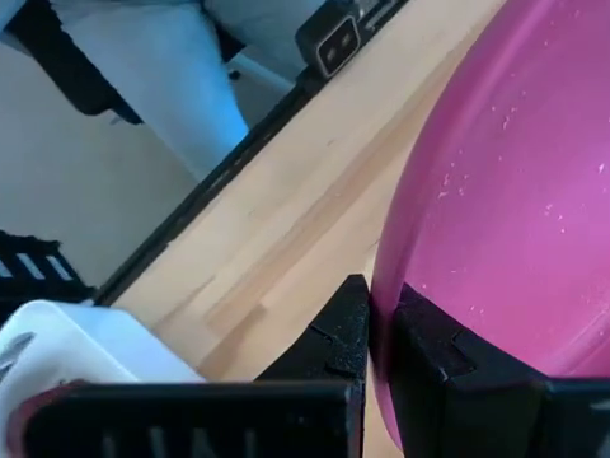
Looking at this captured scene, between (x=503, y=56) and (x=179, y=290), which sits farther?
(x=179, y=290)

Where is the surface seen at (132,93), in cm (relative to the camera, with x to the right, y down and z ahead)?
(-28.7, -22.8, 72.1)

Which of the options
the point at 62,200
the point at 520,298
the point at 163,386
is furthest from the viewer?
the point at 62,200

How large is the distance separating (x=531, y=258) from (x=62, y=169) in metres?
1.62

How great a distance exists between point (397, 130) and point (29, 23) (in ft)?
2.43

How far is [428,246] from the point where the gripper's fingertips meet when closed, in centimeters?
2.0

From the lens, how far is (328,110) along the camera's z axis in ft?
1.27

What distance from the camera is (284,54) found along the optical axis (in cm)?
73.2

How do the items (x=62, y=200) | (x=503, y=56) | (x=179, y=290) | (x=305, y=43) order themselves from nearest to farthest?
(x=503, y=56), (x=305, y=43), (x=179, y=290), (x=62, y=200)

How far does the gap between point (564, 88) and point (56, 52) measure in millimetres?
881

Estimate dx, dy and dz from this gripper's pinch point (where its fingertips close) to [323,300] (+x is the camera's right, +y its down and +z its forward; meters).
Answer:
(-0.004, 0.044, 0.250)

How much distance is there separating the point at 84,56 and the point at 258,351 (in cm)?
67.0

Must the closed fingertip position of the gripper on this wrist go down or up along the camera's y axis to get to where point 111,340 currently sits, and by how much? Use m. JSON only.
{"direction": "down", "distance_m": 0.069}

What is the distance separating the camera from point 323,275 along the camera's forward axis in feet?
1.19

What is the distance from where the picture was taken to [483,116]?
0.10 m

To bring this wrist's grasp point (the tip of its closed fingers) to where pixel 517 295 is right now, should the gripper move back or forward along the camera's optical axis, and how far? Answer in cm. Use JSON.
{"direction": "forward", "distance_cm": 3.7}

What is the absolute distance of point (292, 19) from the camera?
701mm

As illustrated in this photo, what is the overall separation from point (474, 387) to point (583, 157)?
0.11 meters

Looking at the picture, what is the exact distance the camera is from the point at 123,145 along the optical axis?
1.42 m

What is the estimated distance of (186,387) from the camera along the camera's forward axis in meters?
0.04

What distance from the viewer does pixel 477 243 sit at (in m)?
0.12

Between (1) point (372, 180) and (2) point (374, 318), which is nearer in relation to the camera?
(2) point (374, 318)

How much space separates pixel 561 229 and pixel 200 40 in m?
0.71

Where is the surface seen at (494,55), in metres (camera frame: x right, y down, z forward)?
(0.036, -0.033, 0.076)

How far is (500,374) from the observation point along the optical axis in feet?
0.19

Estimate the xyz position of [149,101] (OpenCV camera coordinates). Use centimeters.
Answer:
(-25.9, -21.5, 71.9)

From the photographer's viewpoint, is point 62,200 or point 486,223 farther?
point 62,200
